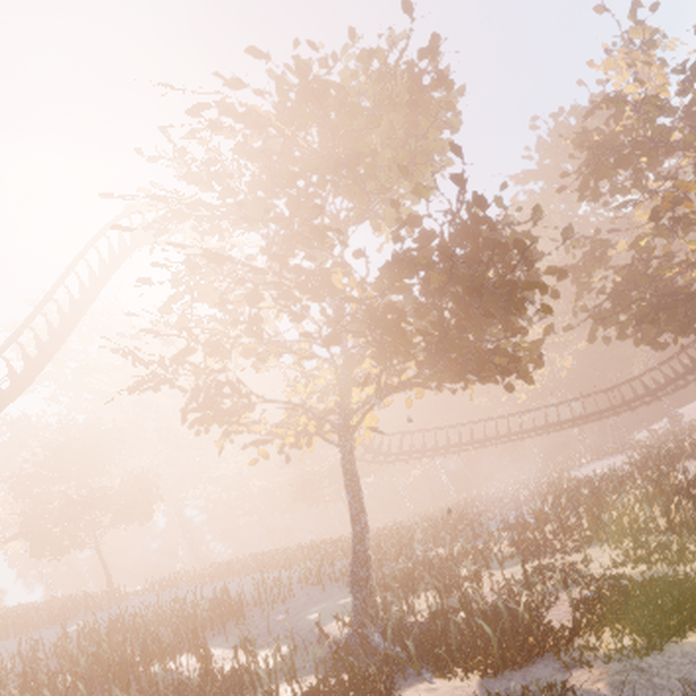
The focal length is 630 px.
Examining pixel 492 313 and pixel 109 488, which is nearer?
pixel 492 313

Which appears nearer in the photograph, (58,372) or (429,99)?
(429,99)

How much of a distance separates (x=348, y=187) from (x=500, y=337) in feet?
18.5

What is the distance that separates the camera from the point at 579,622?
36.1 feet

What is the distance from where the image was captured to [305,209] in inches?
614

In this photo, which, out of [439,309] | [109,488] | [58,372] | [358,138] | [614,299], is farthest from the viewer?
[58,372]

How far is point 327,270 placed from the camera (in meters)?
13.5

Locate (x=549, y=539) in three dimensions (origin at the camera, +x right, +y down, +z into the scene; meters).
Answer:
(7.37, 6.97, 21.52)

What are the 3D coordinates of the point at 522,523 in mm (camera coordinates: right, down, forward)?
(8195, 8236, 27880)

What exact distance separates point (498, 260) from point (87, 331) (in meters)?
50.1

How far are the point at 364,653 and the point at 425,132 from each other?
44.0 ft

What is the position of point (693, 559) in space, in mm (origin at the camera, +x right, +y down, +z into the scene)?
(8095, 4930, 13470)

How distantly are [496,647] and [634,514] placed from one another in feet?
39.8

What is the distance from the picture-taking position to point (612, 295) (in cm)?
2932

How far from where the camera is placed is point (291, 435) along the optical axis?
18.4 meters

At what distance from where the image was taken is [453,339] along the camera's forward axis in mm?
14568

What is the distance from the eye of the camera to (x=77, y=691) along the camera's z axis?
1559 cm

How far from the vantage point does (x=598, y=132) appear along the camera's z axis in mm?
34680

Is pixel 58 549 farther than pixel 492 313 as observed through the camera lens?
Yes

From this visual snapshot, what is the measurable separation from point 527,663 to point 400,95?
46.4 feet

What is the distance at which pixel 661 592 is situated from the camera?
11.0 m

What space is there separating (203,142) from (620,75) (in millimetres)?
24027

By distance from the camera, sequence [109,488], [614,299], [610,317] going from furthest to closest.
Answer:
1. [109,488]
2. [614,299]
3. [610,317]
